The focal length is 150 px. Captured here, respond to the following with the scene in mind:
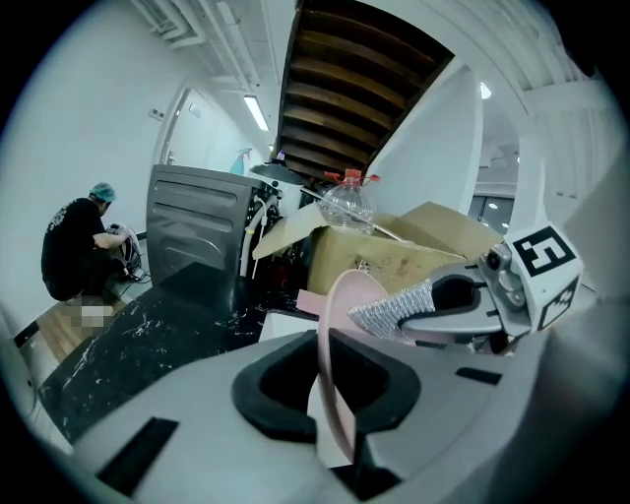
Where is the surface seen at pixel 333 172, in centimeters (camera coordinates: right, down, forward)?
(24.2, -123.5, 207.2)

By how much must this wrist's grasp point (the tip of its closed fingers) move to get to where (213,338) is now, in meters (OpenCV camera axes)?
(-0.191, 0.094, 0.099)

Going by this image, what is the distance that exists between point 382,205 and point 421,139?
0.779 meters

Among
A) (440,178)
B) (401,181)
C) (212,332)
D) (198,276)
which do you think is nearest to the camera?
(212,332)

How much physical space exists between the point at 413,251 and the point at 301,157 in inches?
80.18

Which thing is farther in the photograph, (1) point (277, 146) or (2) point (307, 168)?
(2) point (307, 168)

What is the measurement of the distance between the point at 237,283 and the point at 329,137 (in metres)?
2.009

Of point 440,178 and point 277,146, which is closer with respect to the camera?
point 440,178

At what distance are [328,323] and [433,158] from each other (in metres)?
1.410

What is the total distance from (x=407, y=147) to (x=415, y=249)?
1.508m

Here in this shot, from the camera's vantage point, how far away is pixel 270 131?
8.845 feet

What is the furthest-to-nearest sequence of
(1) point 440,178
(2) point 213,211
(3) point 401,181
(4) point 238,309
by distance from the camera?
(3) point 401,181
(1) point 440,178
(2) point 213,211
(4) point 238,309

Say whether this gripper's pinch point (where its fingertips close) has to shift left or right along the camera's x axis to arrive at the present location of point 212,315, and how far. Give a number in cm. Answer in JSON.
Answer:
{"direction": "left", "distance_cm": 22.2}

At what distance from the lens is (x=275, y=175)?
1.105 m

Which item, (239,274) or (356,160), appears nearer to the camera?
(239,274)

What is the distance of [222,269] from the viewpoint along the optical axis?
1.768ft

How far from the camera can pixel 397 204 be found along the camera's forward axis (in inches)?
49.41

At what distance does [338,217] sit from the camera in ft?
1.739

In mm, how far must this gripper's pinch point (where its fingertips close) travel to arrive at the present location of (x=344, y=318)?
44

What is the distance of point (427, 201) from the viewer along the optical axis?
0.892m

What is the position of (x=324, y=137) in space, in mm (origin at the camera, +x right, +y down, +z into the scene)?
(90, -1475, 1585)

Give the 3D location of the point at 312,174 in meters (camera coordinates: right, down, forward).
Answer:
(-0.070, -1.207, 2.088)

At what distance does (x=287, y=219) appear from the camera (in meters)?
0.671

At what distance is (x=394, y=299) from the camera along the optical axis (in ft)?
0.425

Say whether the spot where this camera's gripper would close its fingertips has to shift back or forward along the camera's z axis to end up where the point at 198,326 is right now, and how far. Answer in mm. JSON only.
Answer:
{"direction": "forward", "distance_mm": 105}

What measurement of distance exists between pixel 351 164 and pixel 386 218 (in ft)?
4.825

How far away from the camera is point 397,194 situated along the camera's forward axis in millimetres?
1289
